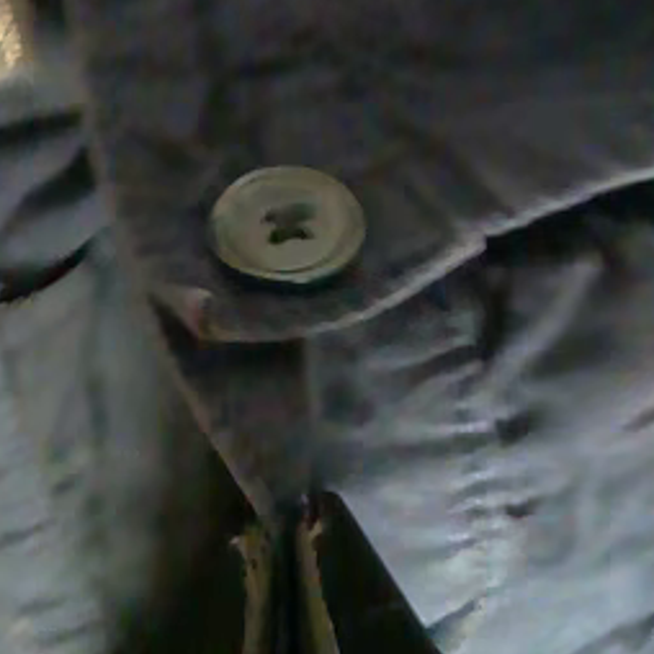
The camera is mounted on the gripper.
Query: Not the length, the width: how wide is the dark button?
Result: 2.7 centimetres.
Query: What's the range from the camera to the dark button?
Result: 15.0 centimetres.
